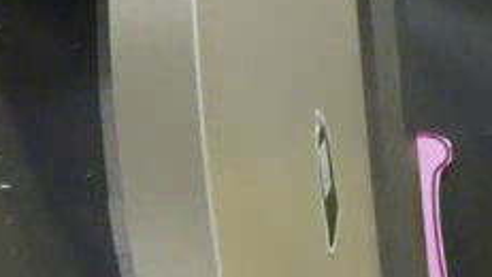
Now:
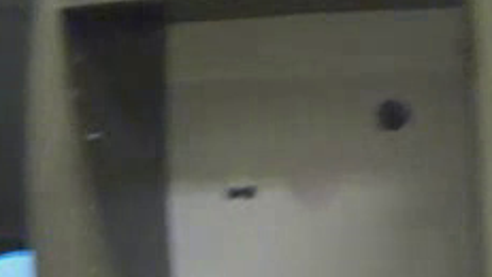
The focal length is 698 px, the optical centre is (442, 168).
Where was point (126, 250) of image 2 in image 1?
[41, 136]
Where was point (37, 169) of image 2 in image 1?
out of view
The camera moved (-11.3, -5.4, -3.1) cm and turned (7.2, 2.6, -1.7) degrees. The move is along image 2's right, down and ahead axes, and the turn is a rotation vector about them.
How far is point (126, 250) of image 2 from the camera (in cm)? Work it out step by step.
In image 1: (41, 136)
Lens distortion: too large to triangulate
Estimated depth ≈ 59.4 cm
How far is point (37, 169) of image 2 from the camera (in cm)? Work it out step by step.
In image 1: out of view, so can't triangulate
Estimated depth ≈ 42.6 cm
